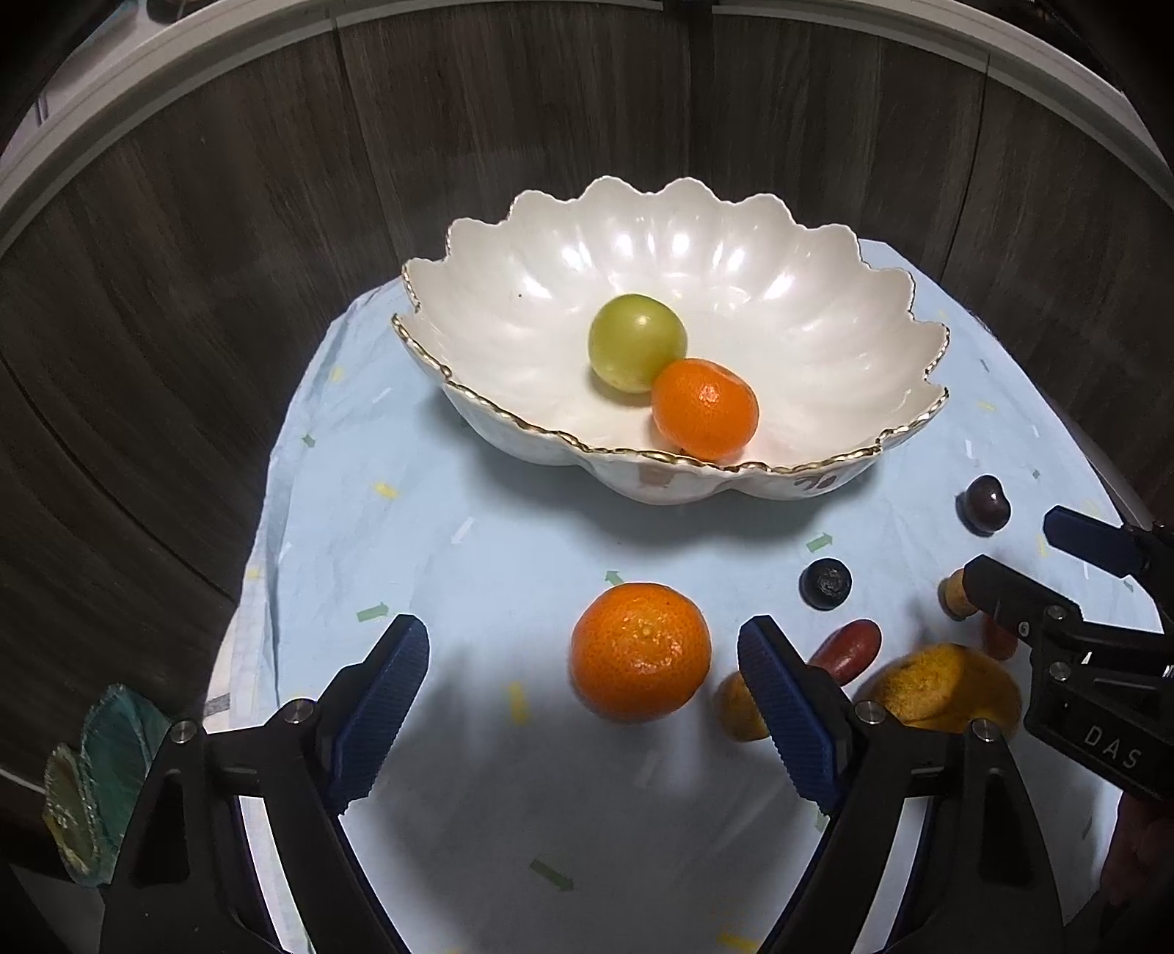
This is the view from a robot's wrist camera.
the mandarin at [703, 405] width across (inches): 1.8
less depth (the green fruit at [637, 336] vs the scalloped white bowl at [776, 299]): green fruit
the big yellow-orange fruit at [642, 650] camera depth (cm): 12.5
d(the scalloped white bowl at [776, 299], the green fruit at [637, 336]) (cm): 14.4
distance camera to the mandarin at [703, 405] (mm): 167
